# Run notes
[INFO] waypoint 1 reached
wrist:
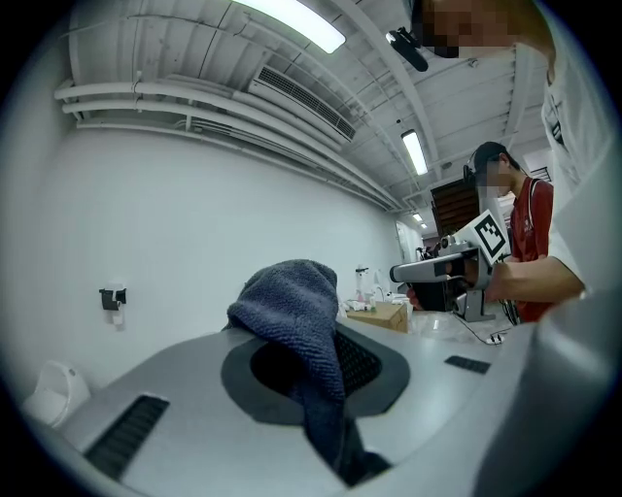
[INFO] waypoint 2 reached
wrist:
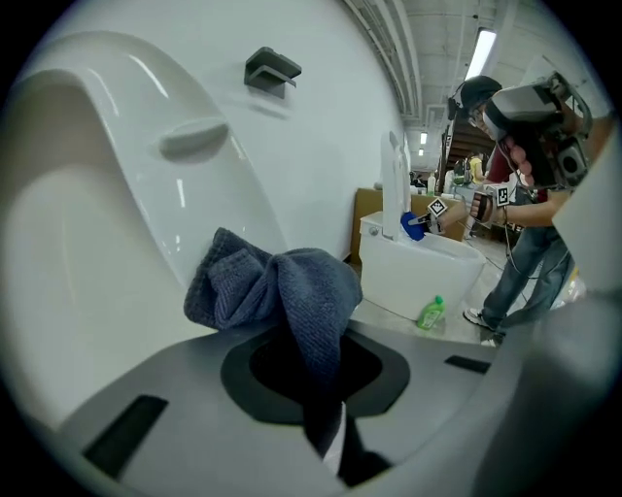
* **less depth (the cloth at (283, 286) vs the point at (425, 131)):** The cloth at (283, 286)
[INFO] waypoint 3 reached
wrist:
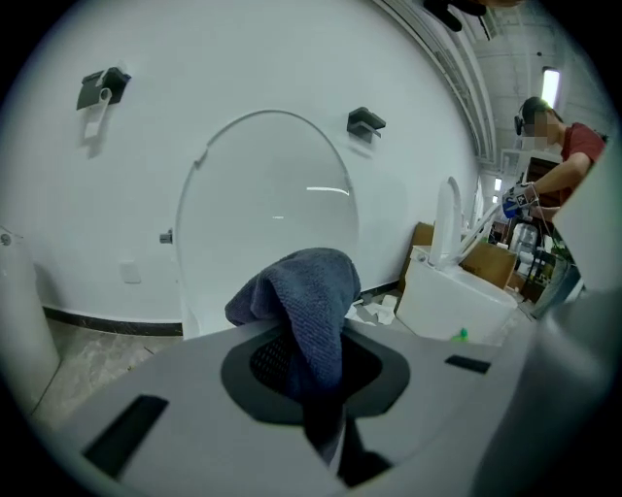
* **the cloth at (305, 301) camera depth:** 7 centimetres
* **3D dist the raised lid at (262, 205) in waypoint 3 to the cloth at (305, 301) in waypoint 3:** 20 centimetres
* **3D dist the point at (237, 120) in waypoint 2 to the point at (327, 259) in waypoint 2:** 49 centimetres
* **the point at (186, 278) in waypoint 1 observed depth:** 89 centimetres
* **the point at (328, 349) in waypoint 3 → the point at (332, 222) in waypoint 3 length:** 26 centimetres
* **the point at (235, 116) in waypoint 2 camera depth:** 31 centimetres
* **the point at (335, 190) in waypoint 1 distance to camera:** 249 centimetres
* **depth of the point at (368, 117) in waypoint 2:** 103 centimetres
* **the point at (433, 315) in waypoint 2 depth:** 57 centimetres
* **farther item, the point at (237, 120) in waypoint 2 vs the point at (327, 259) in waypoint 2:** The point at (237, 120) in waypoint 2
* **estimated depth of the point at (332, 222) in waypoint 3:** 30 centimetres
